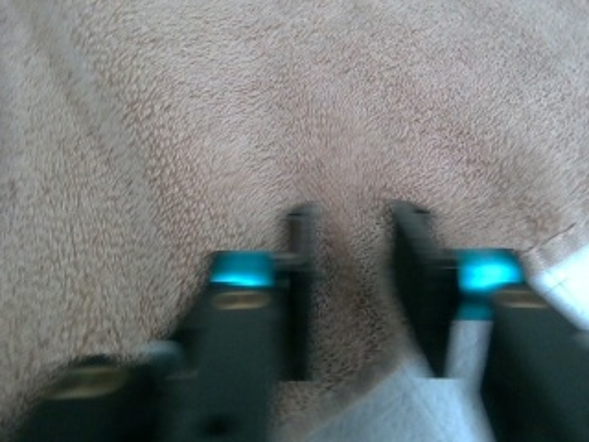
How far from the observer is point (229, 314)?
67 millimetres

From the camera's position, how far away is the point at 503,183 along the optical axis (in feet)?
0.382

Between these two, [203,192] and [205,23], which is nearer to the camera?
[203,192]

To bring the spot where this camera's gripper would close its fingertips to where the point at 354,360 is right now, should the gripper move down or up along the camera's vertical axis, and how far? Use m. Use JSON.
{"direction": "down", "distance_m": 0.027}

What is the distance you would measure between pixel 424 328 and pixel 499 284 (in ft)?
0.058

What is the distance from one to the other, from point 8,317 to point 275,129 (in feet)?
0.316

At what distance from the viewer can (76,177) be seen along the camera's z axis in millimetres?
144

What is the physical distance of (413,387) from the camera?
96 millimetres

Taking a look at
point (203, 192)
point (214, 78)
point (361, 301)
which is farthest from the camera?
point (214, 78)

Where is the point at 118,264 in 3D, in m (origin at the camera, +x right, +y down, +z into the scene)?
(-0.051, 0.013, 0.119)

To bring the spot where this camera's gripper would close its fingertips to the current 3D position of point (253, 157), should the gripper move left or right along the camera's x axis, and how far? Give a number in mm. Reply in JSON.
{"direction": "left", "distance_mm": 27}

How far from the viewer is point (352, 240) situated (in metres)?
0.116

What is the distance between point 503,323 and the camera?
6.3cm

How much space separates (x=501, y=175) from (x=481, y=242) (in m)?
0.022

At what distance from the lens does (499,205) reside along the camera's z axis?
11.4cm

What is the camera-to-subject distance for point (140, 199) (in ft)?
0.419

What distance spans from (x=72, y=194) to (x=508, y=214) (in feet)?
0.451

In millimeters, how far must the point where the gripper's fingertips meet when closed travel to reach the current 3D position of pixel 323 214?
15

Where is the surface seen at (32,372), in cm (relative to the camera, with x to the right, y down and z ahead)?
(-6.9, 4.0, 10.7)

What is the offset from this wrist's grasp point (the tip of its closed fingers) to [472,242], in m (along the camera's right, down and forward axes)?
(0.037, -0.002, 0.000)

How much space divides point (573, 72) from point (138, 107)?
0.161 m

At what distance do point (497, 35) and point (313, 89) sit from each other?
73mm

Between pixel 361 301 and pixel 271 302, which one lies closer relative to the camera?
pixel 271 302

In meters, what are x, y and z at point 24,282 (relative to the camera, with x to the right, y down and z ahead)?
(-0.079, 0.018, 0.119)

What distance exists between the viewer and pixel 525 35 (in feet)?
0.477

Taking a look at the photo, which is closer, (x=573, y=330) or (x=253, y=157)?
(x=573, y=330)

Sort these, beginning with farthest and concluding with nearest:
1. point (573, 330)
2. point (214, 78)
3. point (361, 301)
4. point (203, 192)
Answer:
point (214, 78)
point (203, 192)
point (361, 301)
point (573, 330)
